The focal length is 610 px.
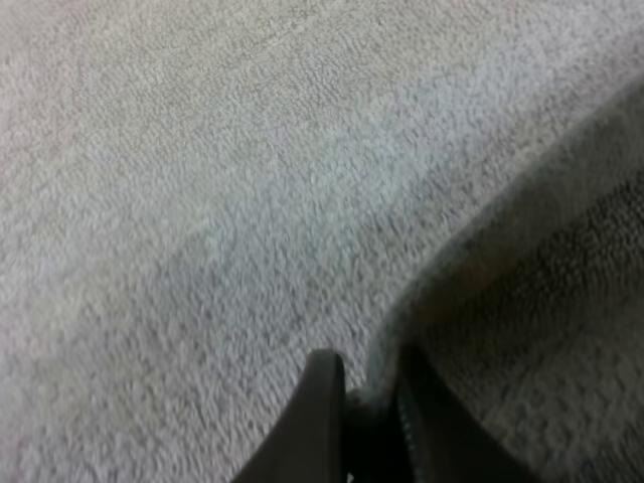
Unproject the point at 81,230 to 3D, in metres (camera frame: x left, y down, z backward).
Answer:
(0.068, -0.006, -0.165)

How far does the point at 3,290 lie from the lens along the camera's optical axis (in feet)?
0.53

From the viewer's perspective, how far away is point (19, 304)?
0.16m

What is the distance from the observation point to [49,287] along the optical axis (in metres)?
0.16

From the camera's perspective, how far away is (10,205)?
0.559 feet

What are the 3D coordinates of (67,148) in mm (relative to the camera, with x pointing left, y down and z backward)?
(76, -30, -176)

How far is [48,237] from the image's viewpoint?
16.6 centimetres

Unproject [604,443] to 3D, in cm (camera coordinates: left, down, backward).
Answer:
(-4.5, 3.2, -10.4)

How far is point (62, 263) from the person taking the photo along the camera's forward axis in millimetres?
163

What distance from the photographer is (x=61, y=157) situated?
6.87 inches

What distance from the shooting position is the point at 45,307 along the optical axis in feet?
0.52

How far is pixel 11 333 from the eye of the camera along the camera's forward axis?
6.20 inches
